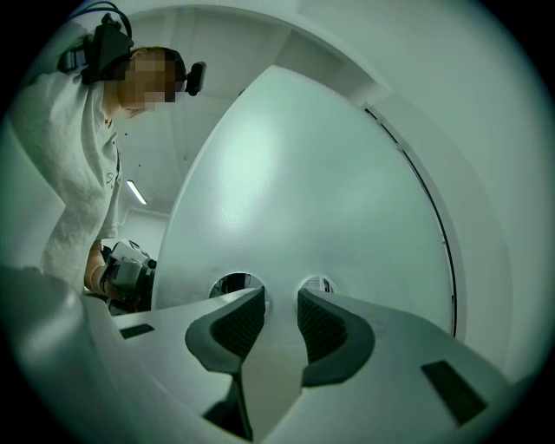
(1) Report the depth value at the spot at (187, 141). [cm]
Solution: 209.1 centimeters
